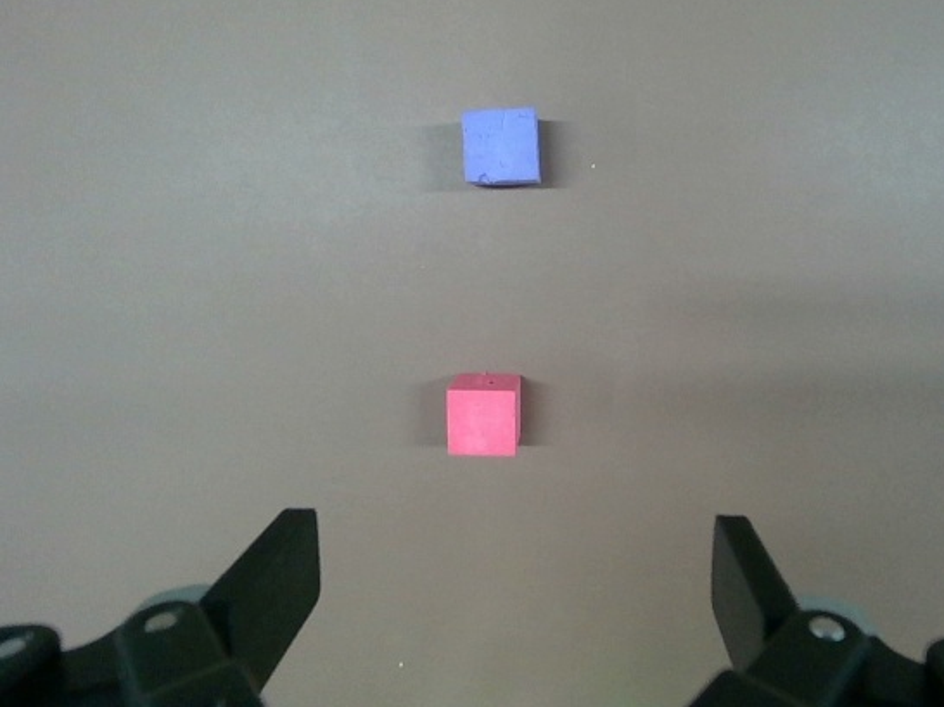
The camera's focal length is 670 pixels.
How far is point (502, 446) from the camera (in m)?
0.586
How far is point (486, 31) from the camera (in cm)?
60.2
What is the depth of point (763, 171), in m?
0.613
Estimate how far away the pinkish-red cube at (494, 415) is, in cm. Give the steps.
Actual size: about 6.5 cm
Edge pixels: (446, 415), (521, 415)
Size in the image = 521 - 446 = 75 px
Depth = focal length * actual size / size in the image = 670 * 6.5 / 75 = 58.1 cm
